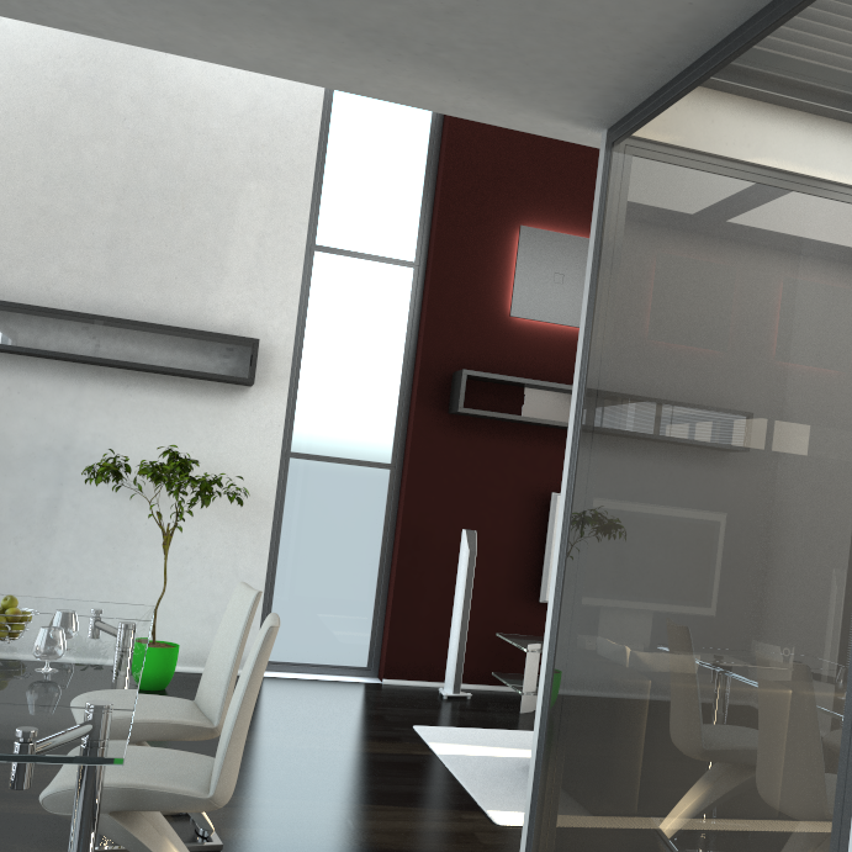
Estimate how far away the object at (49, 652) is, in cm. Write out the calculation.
Edges: (49, 625), (49, 673)
Real span ≈ 14.5 cm
Span in the image = 673 - 625 = 48 px
Focal length ≈ 1090 px
Depth = focal length * real span / span in the image = 1090 * 14.5 / 48 = 329.3 cm
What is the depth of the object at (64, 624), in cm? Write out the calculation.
Edges: (66, 609), (66, 640)
Real span ≈ 10.5 cm
Span in the image = 640 - 609 = 31 px
Depth = focal length * real span / span in the image = 1090 * 10.5 / 31 = 369.2 cm
